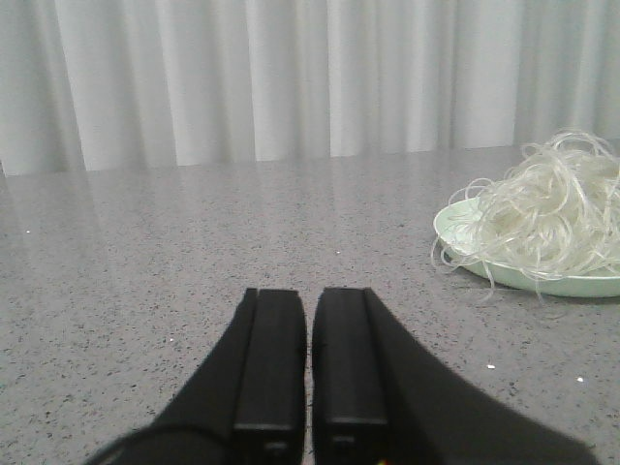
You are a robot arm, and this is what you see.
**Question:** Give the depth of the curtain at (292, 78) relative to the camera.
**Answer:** Roughly 775mm.

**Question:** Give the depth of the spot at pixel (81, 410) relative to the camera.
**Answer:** Roughly 251mm.

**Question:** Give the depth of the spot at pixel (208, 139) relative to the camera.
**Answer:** Roughly 804mm.

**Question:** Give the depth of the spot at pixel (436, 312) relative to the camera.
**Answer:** Roughly 318mm.

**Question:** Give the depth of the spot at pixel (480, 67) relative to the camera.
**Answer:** Roughly 770mm.

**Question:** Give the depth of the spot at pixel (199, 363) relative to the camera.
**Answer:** Roughly 281mm.

